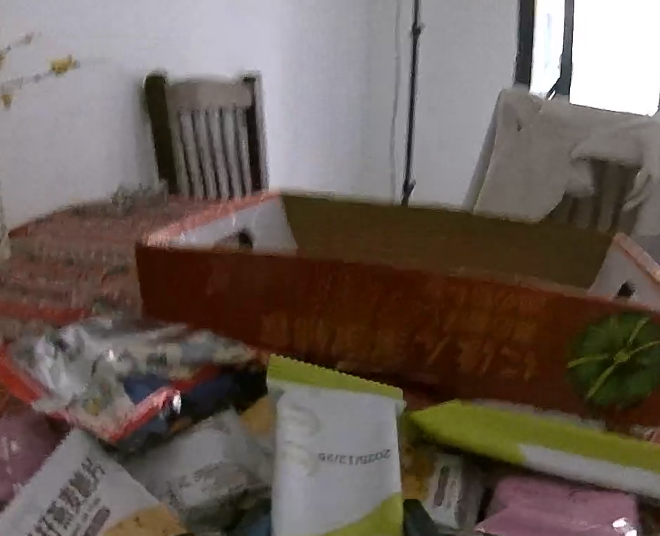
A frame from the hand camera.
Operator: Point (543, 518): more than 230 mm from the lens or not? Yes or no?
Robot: no
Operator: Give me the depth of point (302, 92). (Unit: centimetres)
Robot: 157.9 cm
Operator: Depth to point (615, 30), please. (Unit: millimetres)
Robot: 1703 mm
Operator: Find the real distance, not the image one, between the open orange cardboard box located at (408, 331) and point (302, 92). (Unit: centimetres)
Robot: 143.7 cm
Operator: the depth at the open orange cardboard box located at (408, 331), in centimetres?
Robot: 27.4 cm
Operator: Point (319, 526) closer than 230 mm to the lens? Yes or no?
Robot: yes
